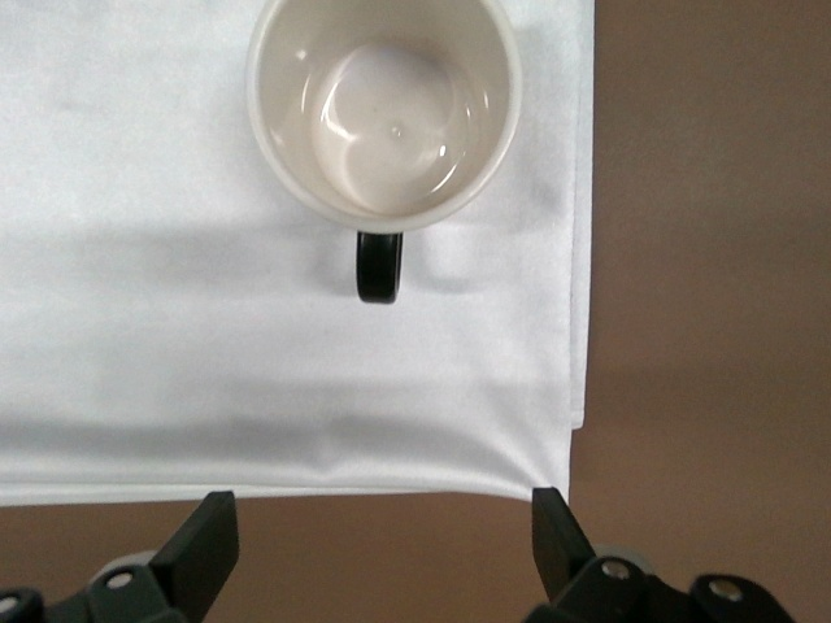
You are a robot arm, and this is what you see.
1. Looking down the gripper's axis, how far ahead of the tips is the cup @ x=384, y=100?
105 mm
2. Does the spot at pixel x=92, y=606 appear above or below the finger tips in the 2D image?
below
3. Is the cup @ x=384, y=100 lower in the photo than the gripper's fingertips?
no
